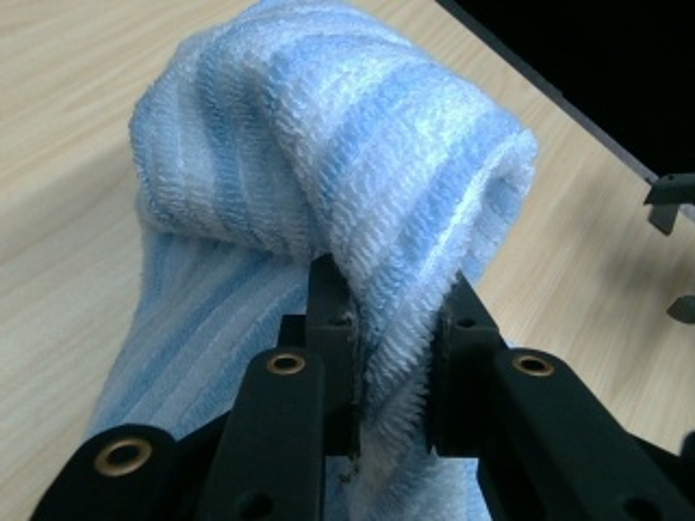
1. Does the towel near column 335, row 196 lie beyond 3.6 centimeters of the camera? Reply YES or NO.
YES.
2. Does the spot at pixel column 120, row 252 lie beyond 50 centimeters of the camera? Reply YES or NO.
NO.
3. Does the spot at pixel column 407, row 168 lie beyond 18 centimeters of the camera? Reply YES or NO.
NO.
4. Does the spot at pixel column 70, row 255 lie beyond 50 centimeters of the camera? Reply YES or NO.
NO.
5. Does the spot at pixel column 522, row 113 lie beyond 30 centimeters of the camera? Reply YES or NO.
YES.
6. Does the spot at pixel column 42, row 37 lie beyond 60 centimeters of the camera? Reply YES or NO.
NO.
